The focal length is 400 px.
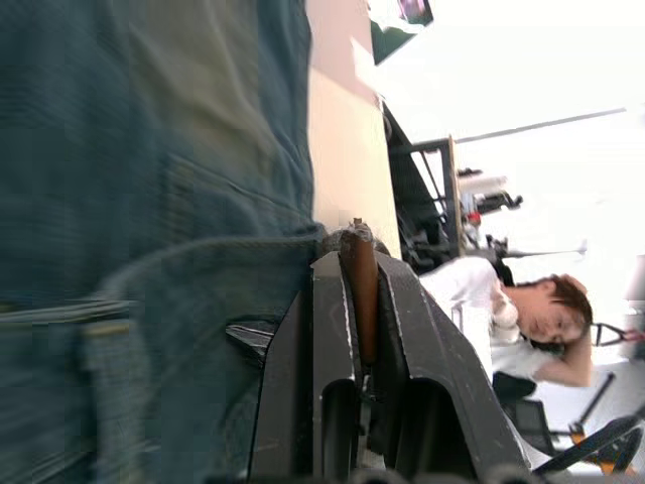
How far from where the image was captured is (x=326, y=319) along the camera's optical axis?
0.068 meters

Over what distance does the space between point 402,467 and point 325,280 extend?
34mm

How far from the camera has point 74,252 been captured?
0.462 ft

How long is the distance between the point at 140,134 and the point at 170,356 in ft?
0.319

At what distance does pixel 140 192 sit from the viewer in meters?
0.172

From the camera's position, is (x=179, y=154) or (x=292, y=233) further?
(x=292, y=233)

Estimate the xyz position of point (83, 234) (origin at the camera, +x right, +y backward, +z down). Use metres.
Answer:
(-0.088, -0.145, -0.003)

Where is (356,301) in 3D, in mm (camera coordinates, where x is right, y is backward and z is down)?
(6, -75, 11)

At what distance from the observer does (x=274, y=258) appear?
252 millimetres

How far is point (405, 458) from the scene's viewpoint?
65mm

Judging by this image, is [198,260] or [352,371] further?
[198,260]

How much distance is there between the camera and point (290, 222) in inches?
11.70

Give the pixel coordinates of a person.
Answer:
(523, 322)

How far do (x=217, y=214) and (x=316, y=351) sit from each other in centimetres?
16.8

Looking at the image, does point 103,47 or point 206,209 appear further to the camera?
point 206,209

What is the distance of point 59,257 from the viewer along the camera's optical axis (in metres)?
0.136

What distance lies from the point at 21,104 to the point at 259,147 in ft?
0.502

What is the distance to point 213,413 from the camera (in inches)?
7.46

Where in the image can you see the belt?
(361, 293)
